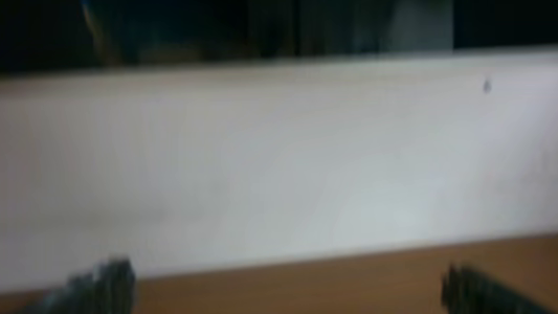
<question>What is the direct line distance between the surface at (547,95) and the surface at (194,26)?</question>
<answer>roughly 70.0 cm</answer>
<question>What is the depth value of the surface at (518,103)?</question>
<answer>It's about 65.1 cm away.</answer>
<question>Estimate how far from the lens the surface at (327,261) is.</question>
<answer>Depth: 70.9 cm.</answer>
